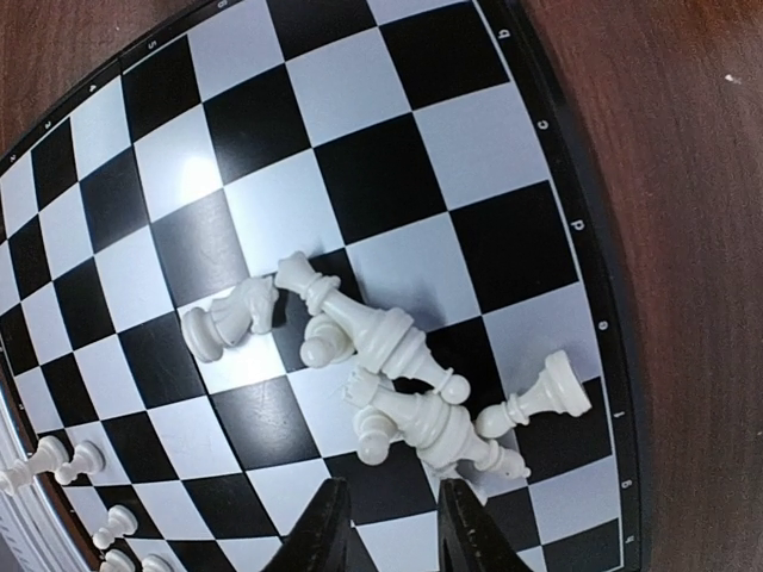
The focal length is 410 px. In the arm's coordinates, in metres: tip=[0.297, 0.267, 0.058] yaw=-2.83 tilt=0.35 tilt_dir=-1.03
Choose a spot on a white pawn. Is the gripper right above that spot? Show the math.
White pawn: pixel (557, 392)
Spot straight below the gripper: (402, 445)
Gap right in the image ~ 0.043 m
Gap up in the image ~ 0.023 m
Image right, in the arm's axes = (cos(yaw), sin(yaw)) = (cos(-2.83), sin(-2.83)) = (-0.952, -0.307)
Image up, in the arm's axes = (-sin(yaw), cos(yaw)) = (0.307, -0.952)
Move = gap right * image right + gap up * image up = 0.043 * (-0.952, -0.307) + 0.023 * (0.307, -0.952) = (-0.034, -0.035) m
Target = tip + move = (0.297, 0.267) + (-0.034, -0.035) = (0.263, 0.232) m
Distance to move = sqrt((-0.034)**2 + (-0.035)**2) = 0.049 m
Lined up (within 0.02 m)? 0.049 >= 0.02, so no
